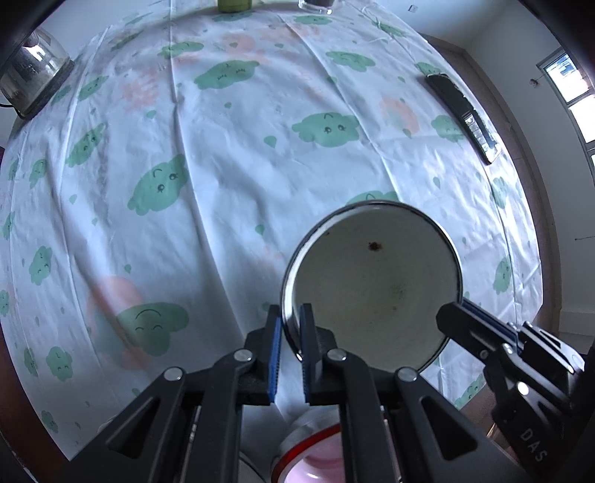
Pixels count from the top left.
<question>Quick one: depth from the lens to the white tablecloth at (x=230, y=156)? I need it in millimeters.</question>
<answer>179 mm</answer>
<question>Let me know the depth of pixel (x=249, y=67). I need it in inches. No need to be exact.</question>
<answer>7 in</answer>
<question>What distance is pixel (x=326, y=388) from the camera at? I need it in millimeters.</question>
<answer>65 mm</answer>
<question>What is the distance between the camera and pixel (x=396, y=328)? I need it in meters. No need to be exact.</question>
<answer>0.13 m</answer>
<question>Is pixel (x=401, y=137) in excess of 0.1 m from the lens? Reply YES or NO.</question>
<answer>YES</answer>
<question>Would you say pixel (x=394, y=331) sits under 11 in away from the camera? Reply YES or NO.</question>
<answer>YES</answer>
